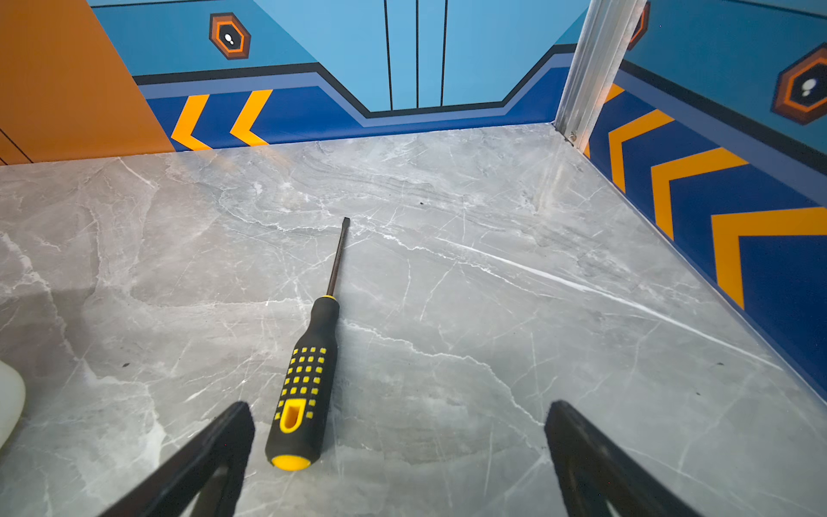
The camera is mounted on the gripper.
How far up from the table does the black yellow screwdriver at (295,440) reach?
1.1 inches
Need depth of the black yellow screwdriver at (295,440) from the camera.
5.4 inches
